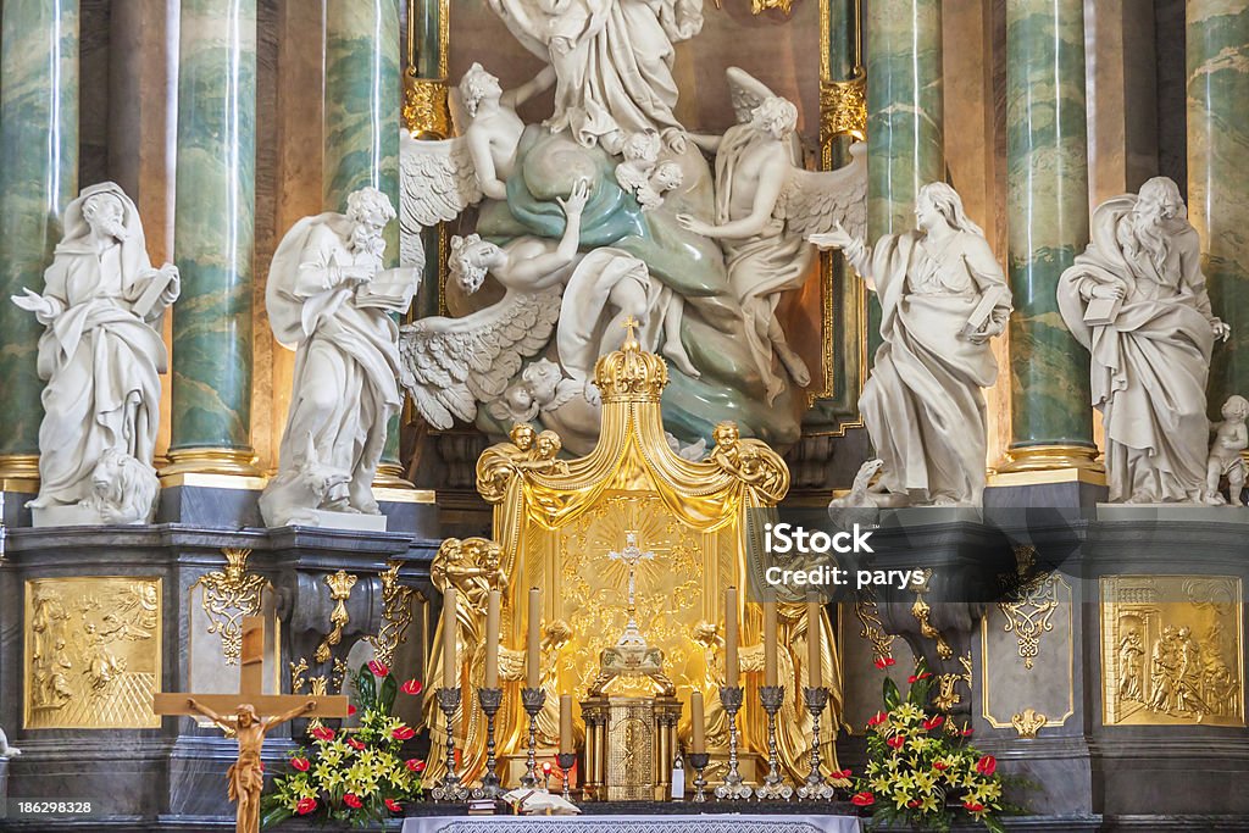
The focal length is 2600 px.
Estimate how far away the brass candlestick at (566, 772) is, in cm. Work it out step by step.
Edge pixels: (566, 752), (566, 799)
Physical span ~ 27.3 cm
Span in pixels = 799 - 752 = 47 px
Distance = focal length * physical span / span in pixels = 2600 * 27.3 / 47 = 1510.2 cm
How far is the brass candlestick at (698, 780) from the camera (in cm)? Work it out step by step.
Edge pixels: (699, 751), (699, 802)
Physical span ~ 29.7 cm
Span in pixels = 802 - 751 = 51 px
Distance = focal length * physical span / span in pixels = 2600 * 29.7 / 51 = 1514.1 cm
